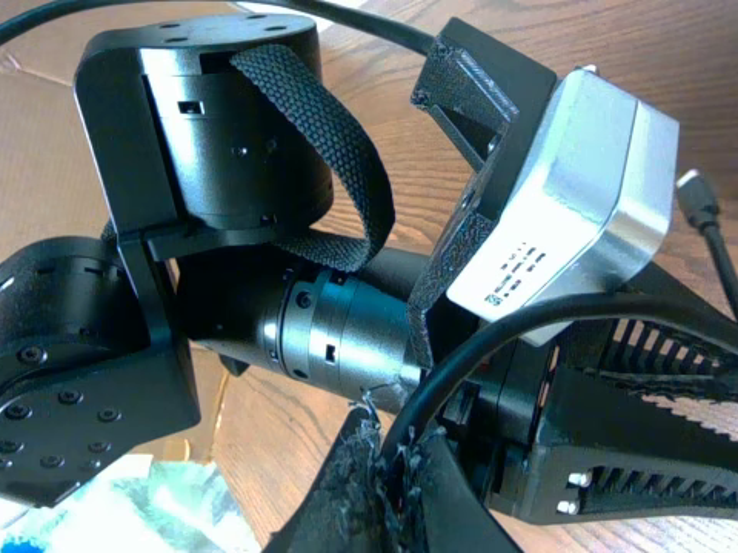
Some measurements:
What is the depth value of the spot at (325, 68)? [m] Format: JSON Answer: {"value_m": 0.820}
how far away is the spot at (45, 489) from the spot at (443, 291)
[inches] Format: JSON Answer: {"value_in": 5.9}
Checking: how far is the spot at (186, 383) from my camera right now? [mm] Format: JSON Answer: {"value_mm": 159}
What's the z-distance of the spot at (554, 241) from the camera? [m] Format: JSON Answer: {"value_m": 0.085}
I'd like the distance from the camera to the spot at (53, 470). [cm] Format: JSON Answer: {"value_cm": 15.7}
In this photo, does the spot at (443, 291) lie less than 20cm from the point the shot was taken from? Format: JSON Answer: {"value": true}
